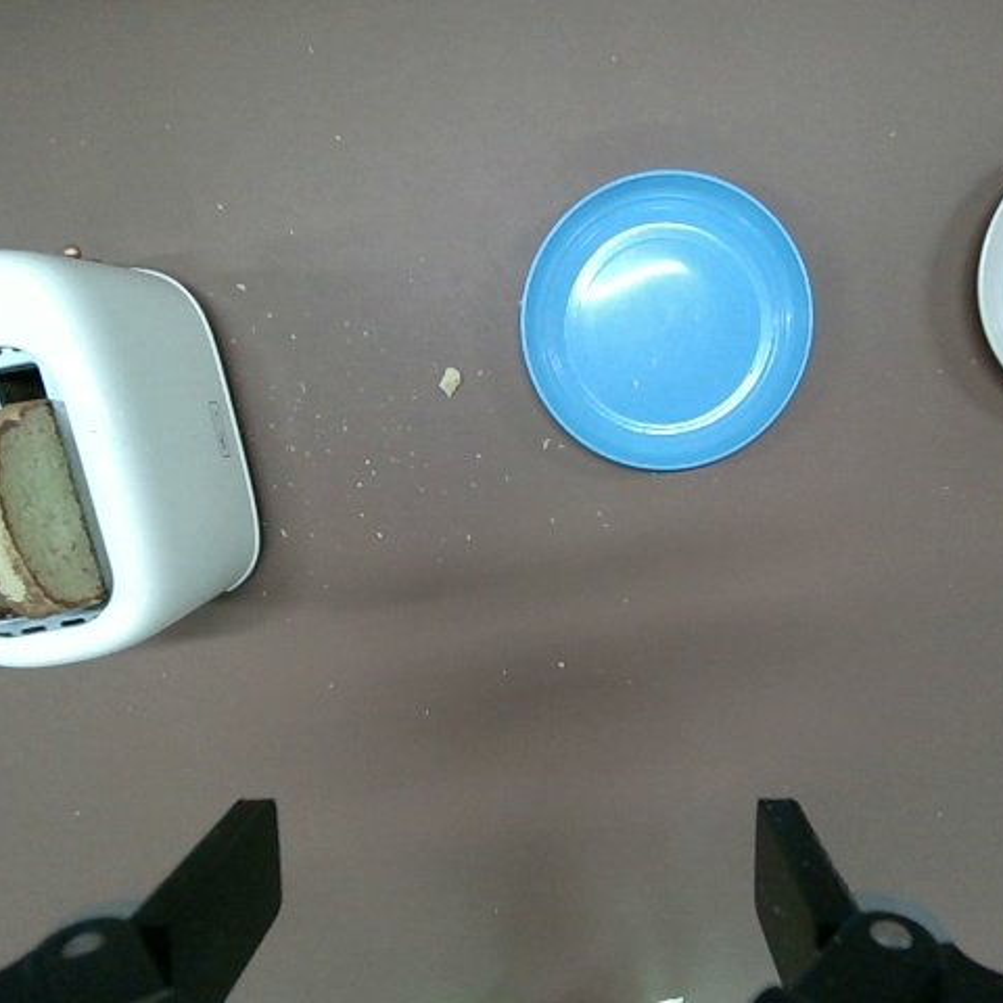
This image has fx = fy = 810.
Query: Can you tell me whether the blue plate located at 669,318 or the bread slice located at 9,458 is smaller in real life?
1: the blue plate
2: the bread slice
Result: 2
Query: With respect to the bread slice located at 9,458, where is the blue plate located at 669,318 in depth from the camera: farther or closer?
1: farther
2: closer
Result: 1
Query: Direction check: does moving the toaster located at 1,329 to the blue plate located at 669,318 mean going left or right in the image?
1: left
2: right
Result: 2
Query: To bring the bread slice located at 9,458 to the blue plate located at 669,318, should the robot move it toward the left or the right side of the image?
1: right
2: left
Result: 1
